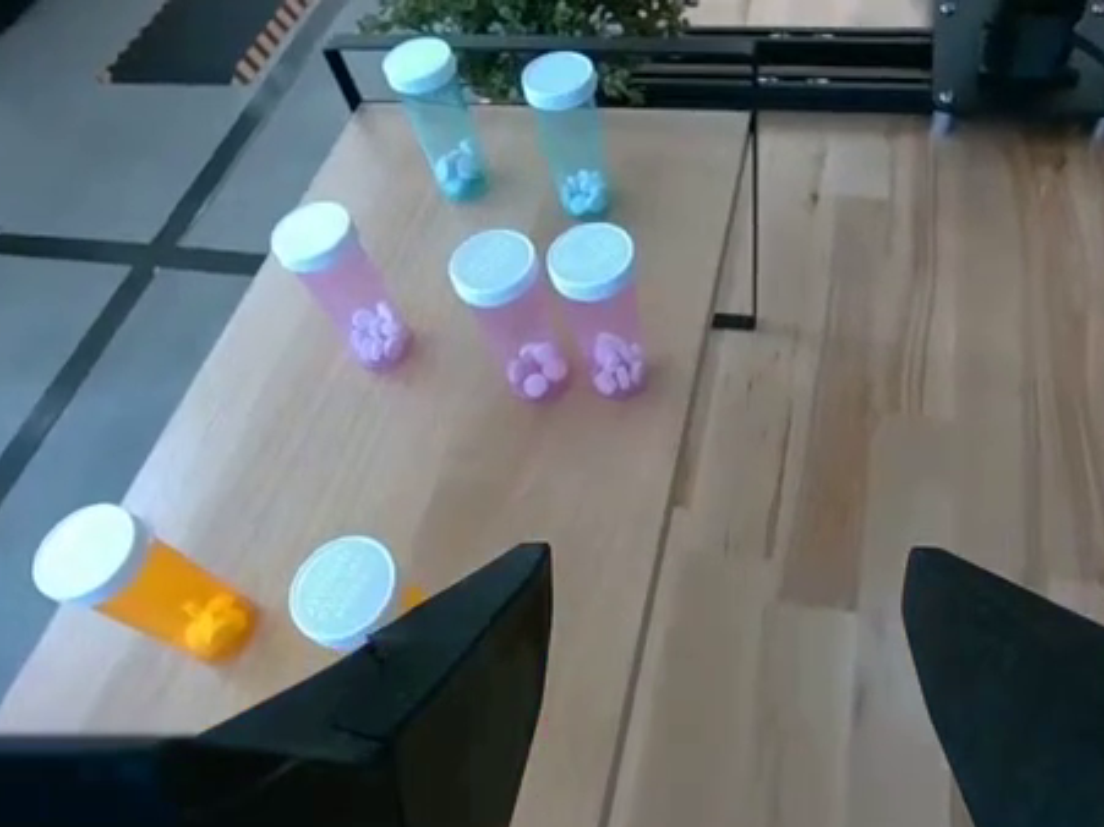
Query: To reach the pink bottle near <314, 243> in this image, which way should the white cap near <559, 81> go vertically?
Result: down
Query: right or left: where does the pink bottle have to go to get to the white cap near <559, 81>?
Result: right
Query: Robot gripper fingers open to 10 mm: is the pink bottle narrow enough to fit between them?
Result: no
